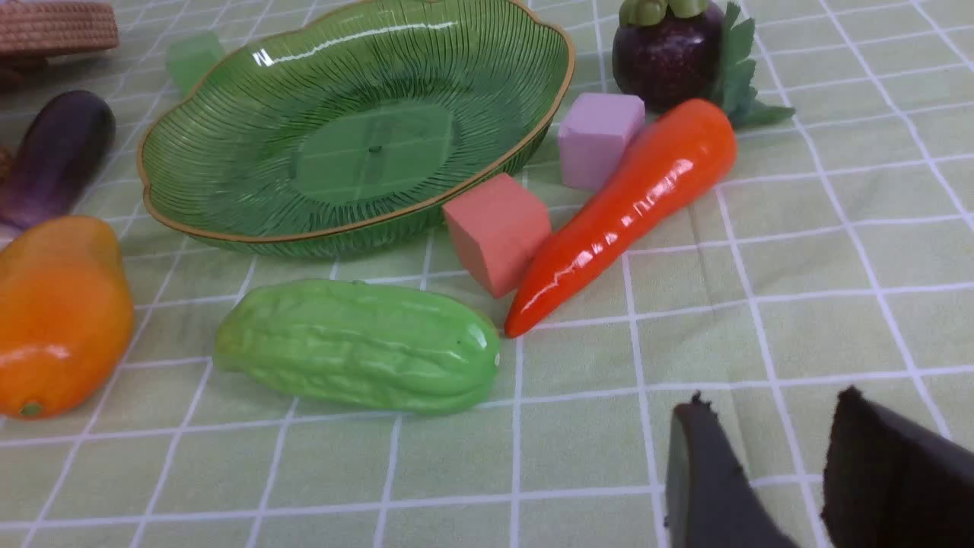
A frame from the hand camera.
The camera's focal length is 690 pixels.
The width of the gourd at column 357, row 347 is 0.047 m.
